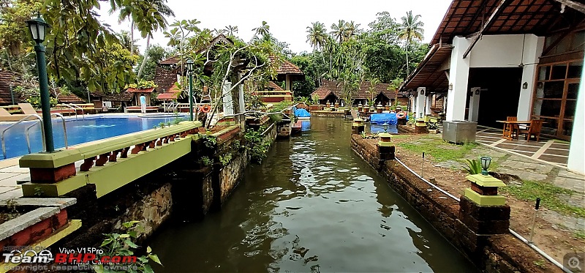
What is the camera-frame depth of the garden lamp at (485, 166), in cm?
459.8
